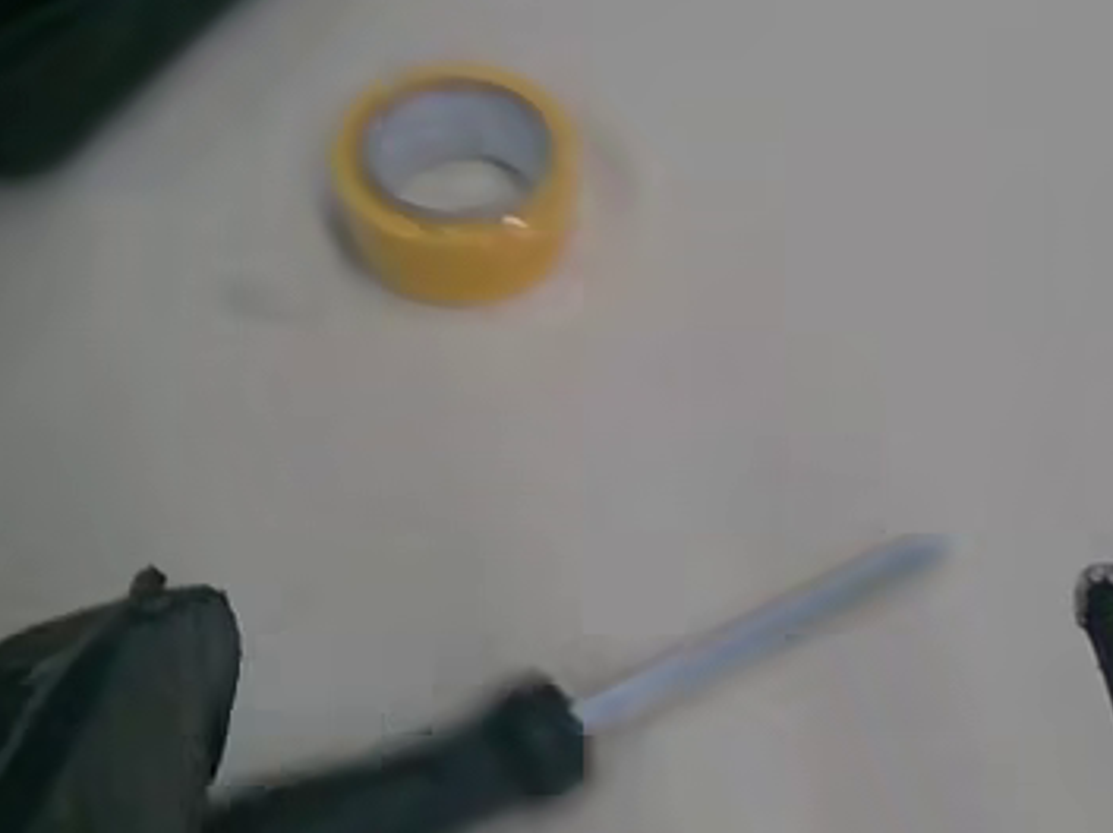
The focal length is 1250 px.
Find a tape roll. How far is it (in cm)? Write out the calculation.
Position in the image: (427, 121)
Edges: (335, 186), (575, 186)
Apparent size = 575 - 335 = 240 px
Physical size ≈ 4.6 cm
Distance = focal length × physical size / apparent size = 1250 × 4.6 / 240 = 24.0 cm
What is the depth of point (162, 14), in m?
0.256
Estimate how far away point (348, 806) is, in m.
0.179
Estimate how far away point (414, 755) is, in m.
0.187
